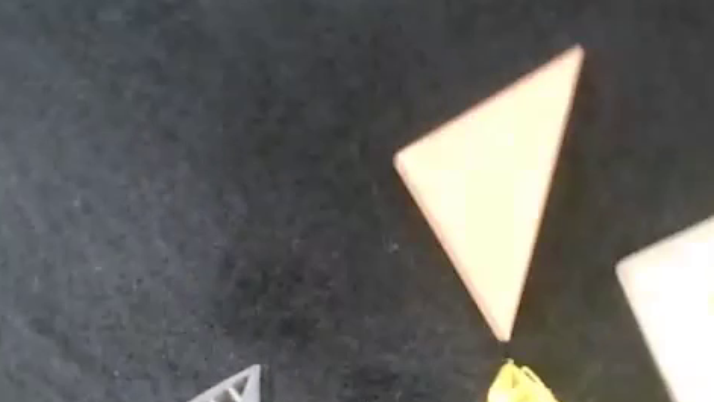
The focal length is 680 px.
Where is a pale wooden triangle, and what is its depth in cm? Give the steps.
Position in the image: (494, 178)
Edge pixels: (396, 156), (547, 196)
Size in pixels = sqrt((547 - 396)^2 + (196 - 156)^2) = 156 px
Real size: about 3.0 cm
Depth = focal length * real size / size in pixels = 680 * 3.0 / 156 = 13.1 cm
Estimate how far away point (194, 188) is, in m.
0.144
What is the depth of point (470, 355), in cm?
14.4
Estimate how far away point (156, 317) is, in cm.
15.4
